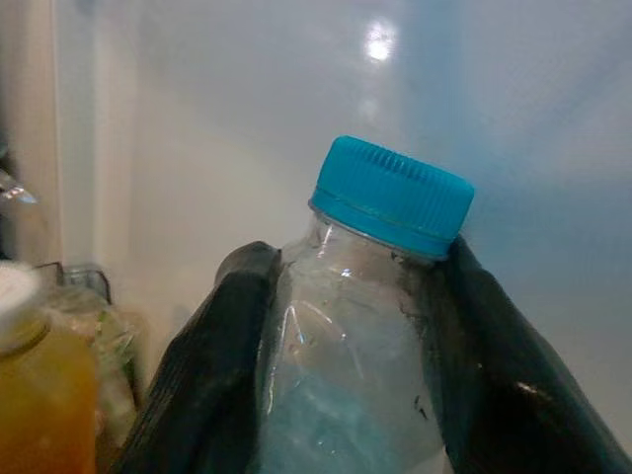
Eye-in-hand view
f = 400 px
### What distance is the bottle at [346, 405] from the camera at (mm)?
That's 75 mm.

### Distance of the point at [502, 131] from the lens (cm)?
Roughly 9.4 cm from the viewpoint.

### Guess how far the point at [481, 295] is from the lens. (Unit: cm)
It's roughly 7.1 cm from the lens.

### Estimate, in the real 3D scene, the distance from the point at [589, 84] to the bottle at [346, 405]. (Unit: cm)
Just about 8.3 cm.

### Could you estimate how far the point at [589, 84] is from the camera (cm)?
About 8.3 cm.

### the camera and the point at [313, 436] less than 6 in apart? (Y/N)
Y

